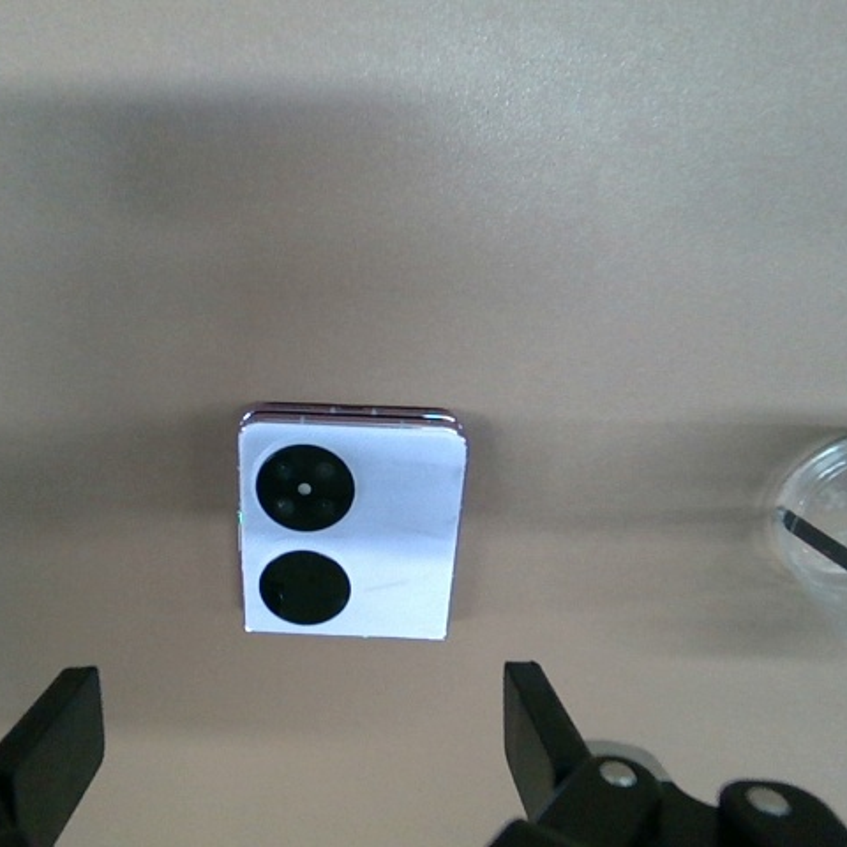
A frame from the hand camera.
the phone physical width: 7.4 centimetres
